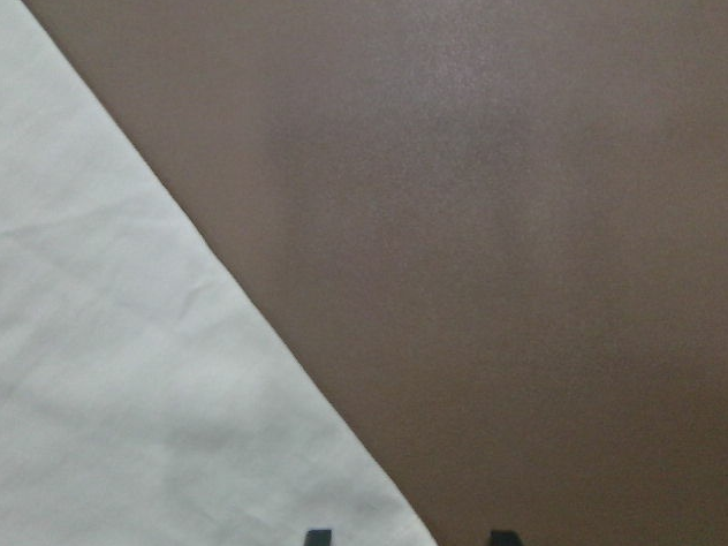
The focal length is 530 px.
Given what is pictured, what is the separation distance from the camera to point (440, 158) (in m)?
0.175

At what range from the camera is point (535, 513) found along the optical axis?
0.154 metres

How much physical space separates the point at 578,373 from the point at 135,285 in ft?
0.475

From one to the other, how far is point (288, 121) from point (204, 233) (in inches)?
1.89

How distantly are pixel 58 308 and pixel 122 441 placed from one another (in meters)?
0.051

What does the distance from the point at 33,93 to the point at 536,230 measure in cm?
18.6

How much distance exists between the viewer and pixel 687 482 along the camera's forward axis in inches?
5.95

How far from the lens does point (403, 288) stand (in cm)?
16.9

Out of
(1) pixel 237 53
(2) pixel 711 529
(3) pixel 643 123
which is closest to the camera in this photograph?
(2) pixel 711 529

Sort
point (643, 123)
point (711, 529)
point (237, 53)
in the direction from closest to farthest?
point (711, 529) < point (643, 123) < point (237, 53)

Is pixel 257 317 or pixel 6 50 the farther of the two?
pixel 6 50

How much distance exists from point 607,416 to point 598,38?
0.121 m

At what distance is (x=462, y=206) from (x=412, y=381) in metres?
0.058

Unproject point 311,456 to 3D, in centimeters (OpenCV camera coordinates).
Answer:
(-1.6, 5.6, 16.3)

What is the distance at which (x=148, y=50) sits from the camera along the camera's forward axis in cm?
19.5

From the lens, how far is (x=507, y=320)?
16.4cm

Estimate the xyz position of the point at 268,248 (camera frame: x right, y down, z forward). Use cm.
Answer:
(-3.2, -0.8, 17.7)

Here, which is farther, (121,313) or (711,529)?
(121,313)

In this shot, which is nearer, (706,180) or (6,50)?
(706,180)

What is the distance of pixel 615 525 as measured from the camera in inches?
5.96

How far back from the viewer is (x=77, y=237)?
0.605 ft

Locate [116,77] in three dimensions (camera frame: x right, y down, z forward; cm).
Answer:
(-9.0, -7.1, 19.4)

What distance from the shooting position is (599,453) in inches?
6.10
